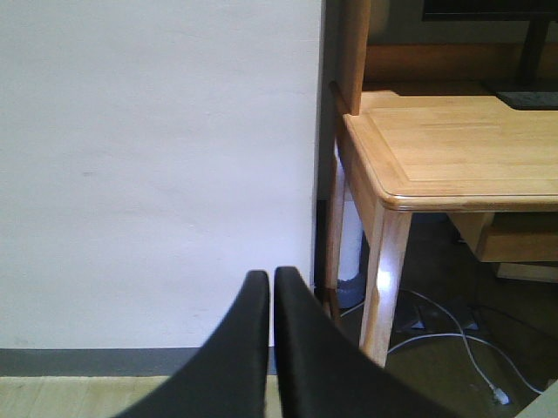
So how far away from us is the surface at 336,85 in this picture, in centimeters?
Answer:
roughly 91.8 cm
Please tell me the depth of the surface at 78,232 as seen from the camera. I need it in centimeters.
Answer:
roughly 92.7 cm
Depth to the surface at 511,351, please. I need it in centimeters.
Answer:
roughly 123.8 cm
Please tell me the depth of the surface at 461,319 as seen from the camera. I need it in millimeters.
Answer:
roughly 1337 mm
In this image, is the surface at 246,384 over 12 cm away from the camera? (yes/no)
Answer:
no
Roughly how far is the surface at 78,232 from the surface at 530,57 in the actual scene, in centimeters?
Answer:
roughly 101.7 cm
